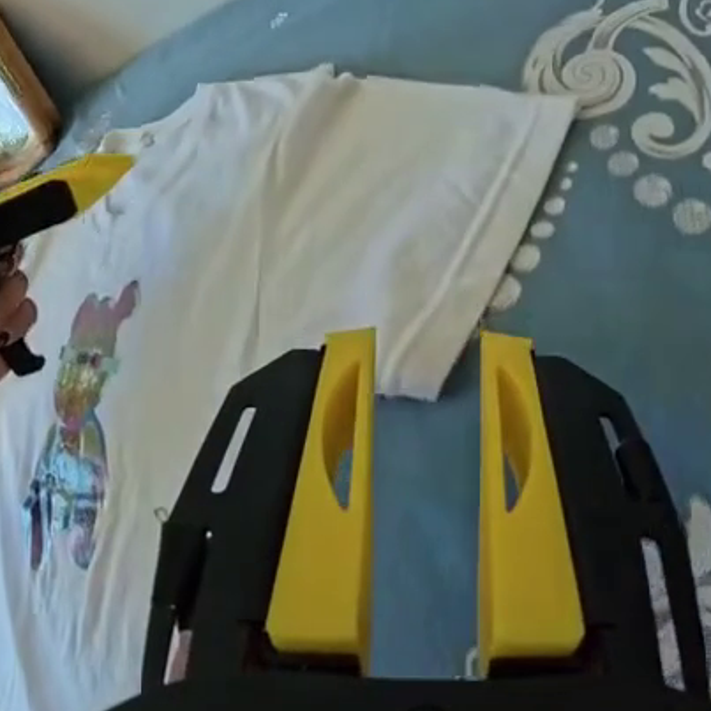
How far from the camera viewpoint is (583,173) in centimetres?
23.8

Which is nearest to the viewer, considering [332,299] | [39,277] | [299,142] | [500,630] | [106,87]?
[500,630]

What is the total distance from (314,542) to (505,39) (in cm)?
36.3

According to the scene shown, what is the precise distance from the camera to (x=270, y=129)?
0.41 m

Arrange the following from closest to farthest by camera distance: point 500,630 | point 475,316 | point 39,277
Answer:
point 500,630
point 475,316
point 39,277

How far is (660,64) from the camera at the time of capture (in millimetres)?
233

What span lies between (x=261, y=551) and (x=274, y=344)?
0.25 meters

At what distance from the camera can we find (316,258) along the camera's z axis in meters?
0.32

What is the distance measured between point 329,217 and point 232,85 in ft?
0.88

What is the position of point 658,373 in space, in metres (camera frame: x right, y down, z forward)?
(0.128, 0.008, 0.185)

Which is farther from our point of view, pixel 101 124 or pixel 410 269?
pixel 101 124

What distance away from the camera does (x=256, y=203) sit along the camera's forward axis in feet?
1.25

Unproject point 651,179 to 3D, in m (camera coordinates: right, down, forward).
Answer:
(0.149, -0.092, 0.215)

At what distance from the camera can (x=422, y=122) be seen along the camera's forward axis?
31.8cm

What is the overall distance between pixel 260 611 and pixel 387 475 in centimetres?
18.4

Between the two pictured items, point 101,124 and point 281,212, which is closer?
point 281,212

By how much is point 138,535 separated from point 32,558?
0.19 metres

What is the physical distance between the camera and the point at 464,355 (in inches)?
9.55

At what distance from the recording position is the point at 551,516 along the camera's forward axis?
2.83 inches

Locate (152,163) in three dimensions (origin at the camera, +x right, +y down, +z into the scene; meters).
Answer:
(-0.235, -0.215, 0.522)

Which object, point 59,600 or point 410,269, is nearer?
point 410,269

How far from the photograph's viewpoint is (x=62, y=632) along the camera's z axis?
1.145ft

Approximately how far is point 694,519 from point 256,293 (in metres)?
0.29
